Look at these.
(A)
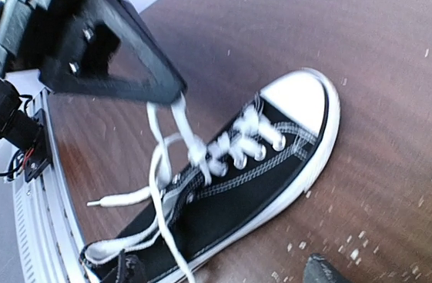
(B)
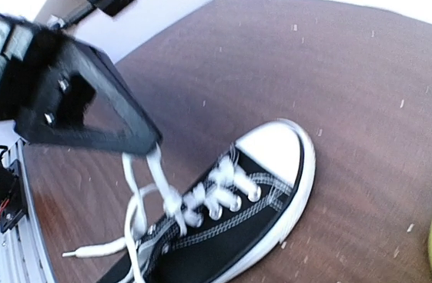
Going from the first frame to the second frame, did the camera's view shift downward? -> no
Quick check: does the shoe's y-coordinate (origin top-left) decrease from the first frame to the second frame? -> no
